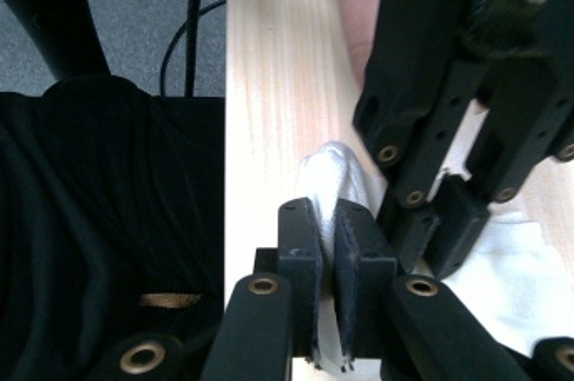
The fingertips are 0.06 m off the table.
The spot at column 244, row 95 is 0.00 m above the table.
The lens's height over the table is 0.17 m.
